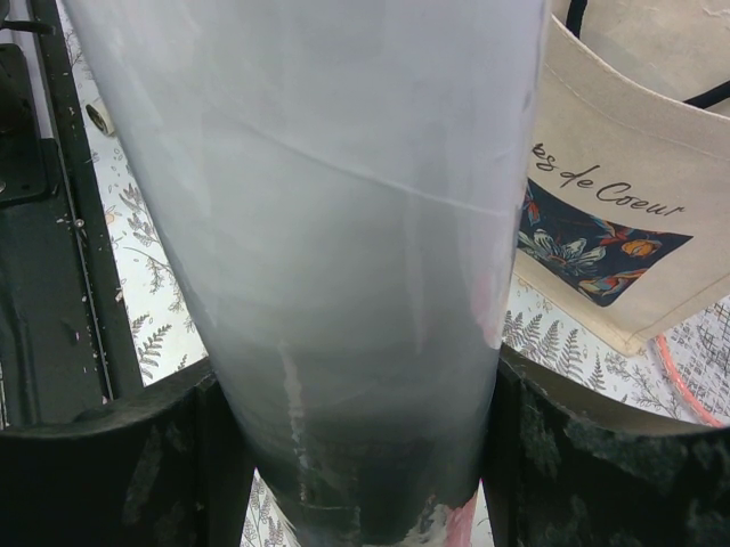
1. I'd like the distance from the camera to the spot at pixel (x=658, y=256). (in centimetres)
33.4
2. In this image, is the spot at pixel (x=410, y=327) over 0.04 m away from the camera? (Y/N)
Y
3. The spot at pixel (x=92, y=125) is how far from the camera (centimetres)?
43.0
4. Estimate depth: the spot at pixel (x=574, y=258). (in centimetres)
35.9
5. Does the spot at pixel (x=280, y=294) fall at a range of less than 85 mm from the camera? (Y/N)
Y
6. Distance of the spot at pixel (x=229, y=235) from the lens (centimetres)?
6.2
